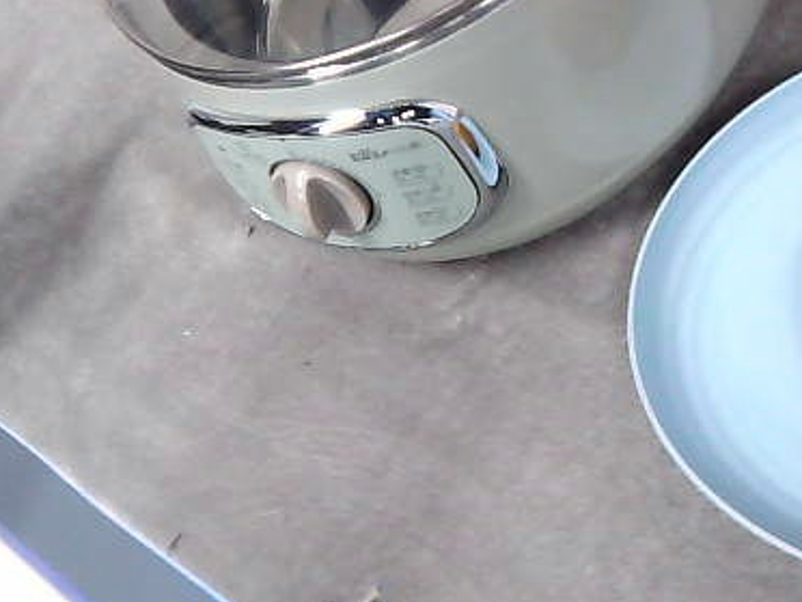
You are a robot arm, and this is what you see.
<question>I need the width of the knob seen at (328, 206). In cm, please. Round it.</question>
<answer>4 centimetres</answer>
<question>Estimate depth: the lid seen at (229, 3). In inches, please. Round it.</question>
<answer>16 inches</answer>
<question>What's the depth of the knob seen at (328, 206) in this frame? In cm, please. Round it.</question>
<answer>35 centimetres</answer>
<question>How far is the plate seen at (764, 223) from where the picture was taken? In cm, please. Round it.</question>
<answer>36 centimetres</answer>
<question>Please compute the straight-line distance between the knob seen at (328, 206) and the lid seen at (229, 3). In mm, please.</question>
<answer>117 millimetres</answer>
